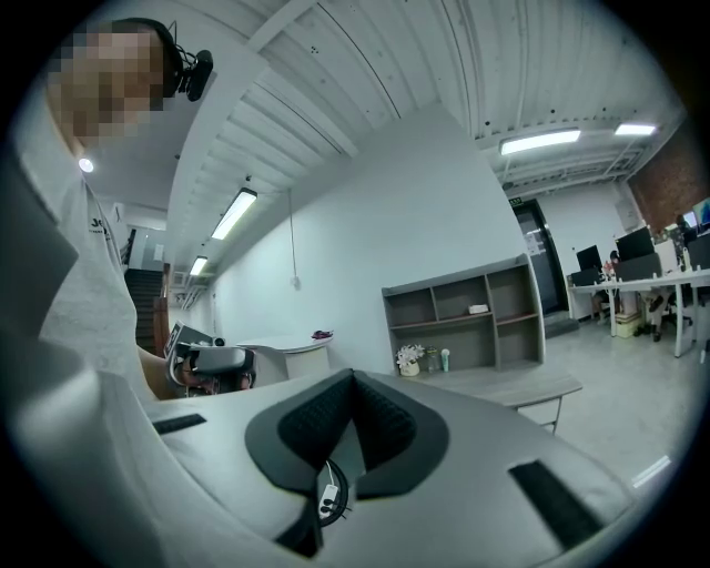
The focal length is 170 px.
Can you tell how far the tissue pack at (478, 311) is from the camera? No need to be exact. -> 797 mm.
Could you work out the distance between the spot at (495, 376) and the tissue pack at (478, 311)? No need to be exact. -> 365 mm.
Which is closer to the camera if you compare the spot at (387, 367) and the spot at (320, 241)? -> The spot at (387, 367).
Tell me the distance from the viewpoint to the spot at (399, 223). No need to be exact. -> 1173 mm.
